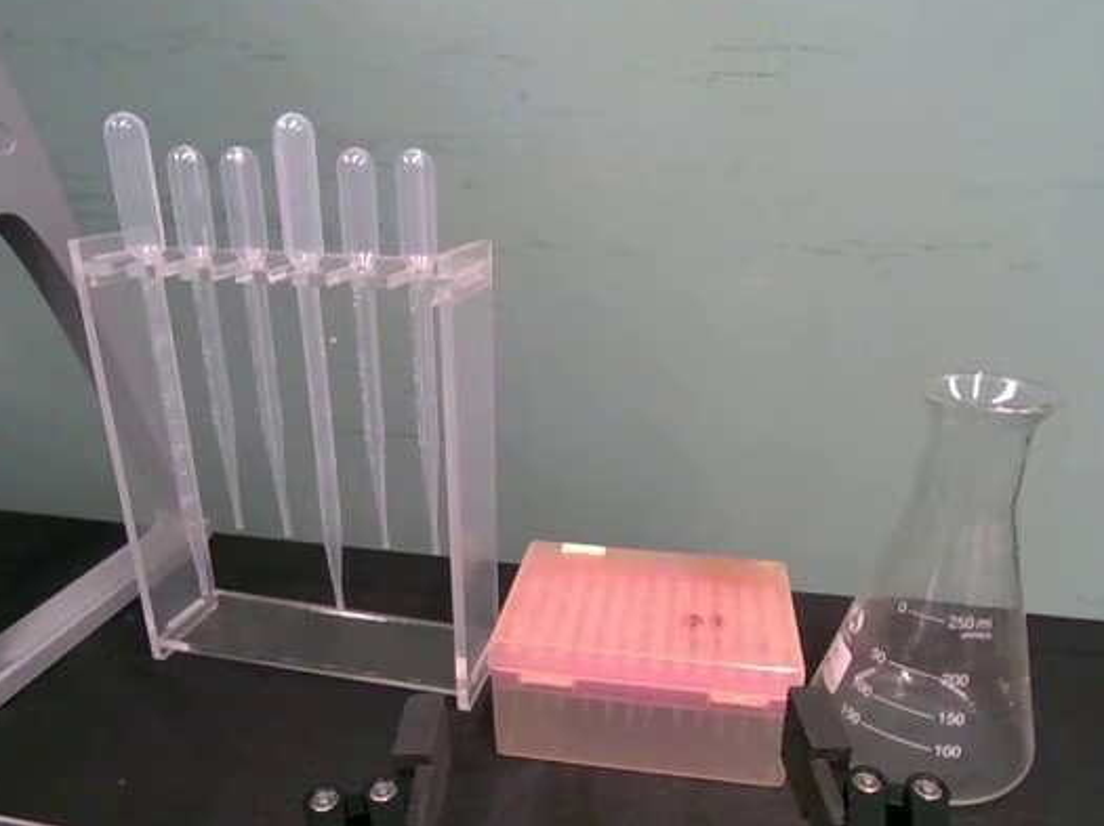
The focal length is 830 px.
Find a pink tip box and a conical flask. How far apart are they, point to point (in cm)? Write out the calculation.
Pink tip box: pixel (655, 663), depth ≈ 29.9 cm
Conical flask: pixel (926, 669), depth ≈ 29.0 cm
Gap across the image ≈ 9.4 cm
Depth gap = 29.9 − 29.0 = 0.9 cm
Straight-line distance = √(gap across the image² + depth gap²) = √(9.4² + 0.9²) = 9.4 cm
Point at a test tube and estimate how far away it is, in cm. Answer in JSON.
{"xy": [240, 173], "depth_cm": 30.1}
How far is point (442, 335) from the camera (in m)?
0.29
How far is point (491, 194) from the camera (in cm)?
67.8
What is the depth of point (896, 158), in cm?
61.8
